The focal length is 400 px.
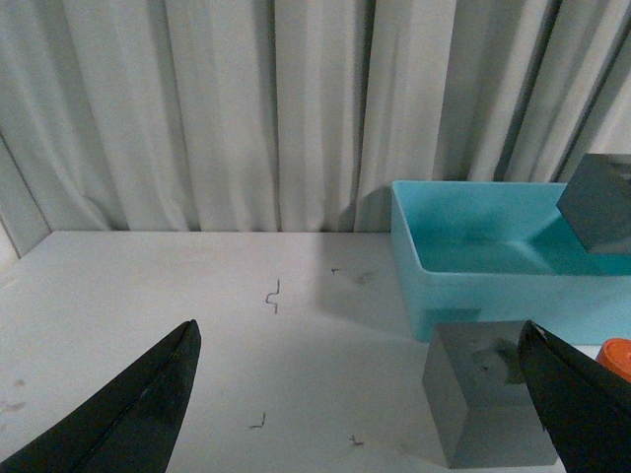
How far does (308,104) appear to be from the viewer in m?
0.529

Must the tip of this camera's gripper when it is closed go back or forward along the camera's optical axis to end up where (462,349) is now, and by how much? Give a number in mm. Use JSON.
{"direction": "forward", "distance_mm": 226}

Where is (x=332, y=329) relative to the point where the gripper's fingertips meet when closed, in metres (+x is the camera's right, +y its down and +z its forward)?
(0.012, 0.082, 0.366)

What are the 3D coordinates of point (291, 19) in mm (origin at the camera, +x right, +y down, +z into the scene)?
(-29, -268, 469)

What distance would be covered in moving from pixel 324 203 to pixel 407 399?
331 millimetres

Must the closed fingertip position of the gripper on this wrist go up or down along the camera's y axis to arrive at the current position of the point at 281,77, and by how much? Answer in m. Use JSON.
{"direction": "up", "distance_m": 0.237}

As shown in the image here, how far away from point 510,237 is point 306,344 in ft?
1.270

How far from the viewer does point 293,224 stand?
25.50 inches

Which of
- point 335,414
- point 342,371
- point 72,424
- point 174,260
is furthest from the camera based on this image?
point 174,260

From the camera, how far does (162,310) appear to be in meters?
0.496

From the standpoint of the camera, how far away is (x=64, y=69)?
52.1cm

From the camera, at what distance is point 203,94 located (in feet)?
1.719

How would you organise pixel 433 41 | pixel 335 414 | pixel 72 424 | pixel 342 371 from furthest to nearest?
pixel 433 41
pixel 342 371
pixel 335 414
pixel 72 424

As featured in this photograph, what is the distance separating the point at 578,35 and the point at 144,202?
644 mm

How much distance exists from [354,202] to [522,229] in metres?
0.267

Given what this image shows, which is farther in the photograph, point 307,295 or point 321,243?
point 321,243

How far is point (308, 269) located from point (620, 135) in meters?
0.483

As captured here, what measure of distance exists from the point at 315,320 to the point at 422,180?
0.902 ft

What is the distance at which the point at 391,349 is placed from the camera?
0.440m

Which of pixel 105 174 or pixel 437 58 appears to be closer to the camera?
pixel 437 58

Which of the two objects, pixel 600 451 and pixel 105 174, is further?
pixel 105 174

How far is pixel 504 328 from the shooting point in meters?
0.349

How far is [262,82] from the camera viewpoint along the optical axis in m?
0.525

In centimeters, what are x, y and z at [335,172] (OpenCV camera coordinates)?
(3.1, -10.4, 59.2)

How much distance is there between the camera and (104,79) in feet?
1.668

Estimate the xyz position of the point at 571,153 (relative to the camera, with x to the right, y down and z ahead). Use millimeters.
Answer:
(384, -134, 585)

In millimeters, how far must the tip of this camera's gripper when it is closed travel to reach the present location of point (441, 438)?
302
